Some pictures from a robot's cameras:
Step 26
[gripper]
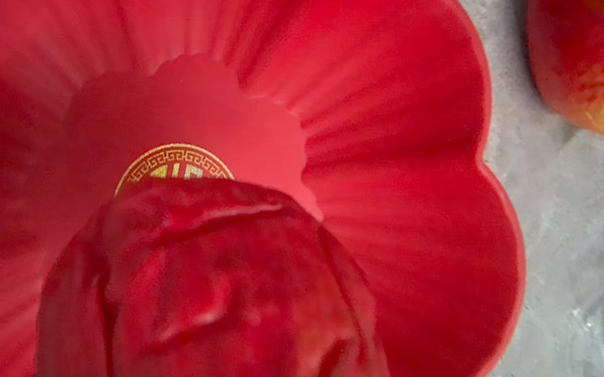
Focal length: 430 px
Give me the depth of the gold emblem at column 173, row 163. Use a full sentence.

The estimated depth of the gold emblem at column 173, row 163 from the camera is 192 mm.

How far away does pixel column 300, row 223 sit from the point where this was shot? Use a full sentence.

The depth of pixel column 300, row 223 is 84 mm.

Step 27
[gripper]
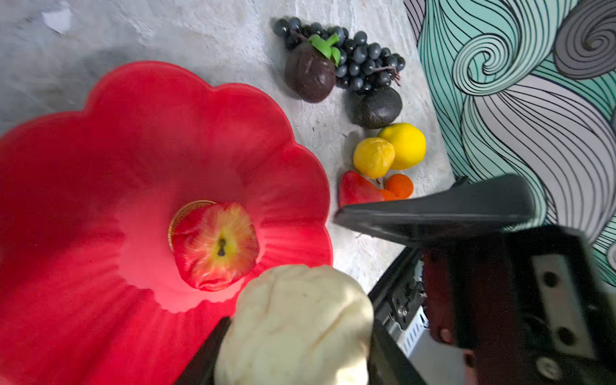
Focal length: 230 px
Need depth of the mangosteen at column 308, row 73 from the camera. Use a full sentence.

Measured from the camera, the mangosteen at column 308, row 73 is 257 mm away.

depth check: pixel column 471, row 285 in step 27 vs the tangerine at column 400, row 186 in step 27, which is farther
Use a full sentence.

Given pixel column 471, row 285 in step 27 and the tangerine at column 400, row 186 in step 27, the farther one from the lens is the tangerine at column 400, row 186 in step 27.

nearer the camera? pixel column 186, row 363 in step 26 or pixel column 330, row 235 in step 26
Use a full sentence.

Of pixel column 186, row 363 in step 26 and pixel column 330, row 235 in step 26, the camera is closer to pixel column 186, row 363 in step 26.

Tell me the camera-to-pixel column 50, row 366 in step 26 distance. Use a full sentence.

The range from the camera to pixel column 50, row 366 in step 26 is 68 mm.

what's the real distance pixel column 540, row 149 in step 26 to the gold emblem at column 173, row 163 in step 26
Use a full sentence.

Between pixel column 540, row 149 in step 26 and the gold emblem at column 173, row 163 in step 26, the distance is 183 mm.

